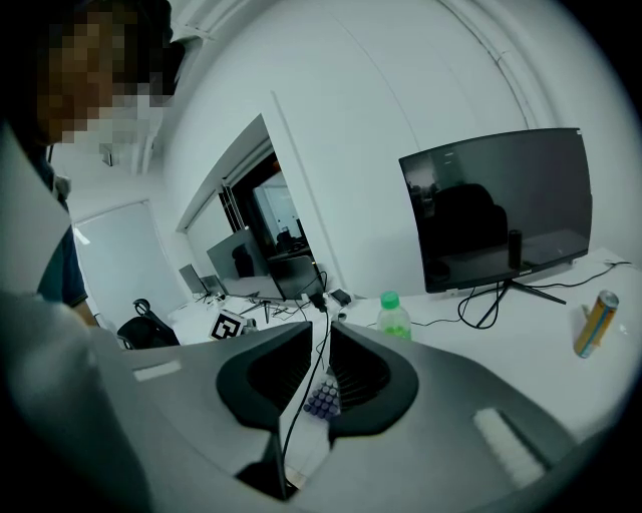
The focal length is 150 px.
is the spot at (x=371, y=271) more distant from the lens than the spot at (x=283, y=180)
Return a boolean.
False
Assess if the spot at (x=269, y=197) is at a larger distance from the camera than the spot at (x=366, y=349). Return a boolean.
True
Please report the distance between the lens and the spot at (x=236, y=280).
81.8 centimeters.
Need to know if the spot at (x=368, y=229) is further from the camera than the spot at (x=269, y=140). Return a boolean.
False
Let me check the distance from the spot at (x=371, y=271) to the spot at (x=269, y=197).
89.3 centimeters.
